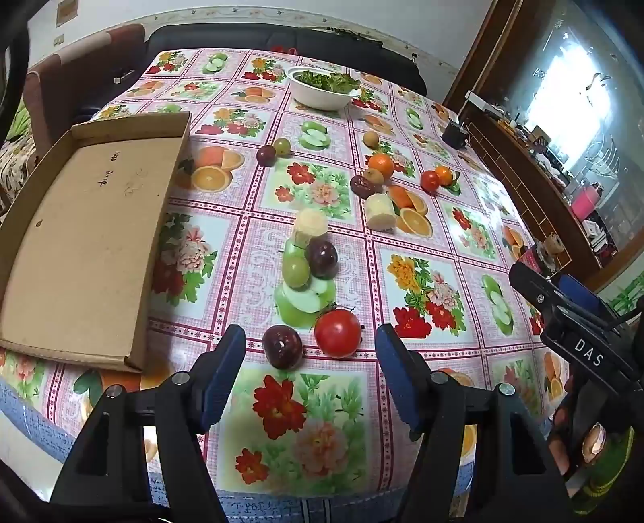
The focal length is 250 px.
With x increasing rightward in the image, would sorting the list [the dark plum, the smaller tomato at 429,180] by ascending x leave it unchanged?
yes

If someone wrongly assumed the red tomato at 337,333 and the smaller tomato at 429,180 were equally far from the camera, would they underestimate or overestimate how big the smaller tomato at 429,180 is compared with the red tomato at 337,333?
underestimate

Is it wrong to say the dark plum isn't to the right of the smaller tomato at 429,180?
no

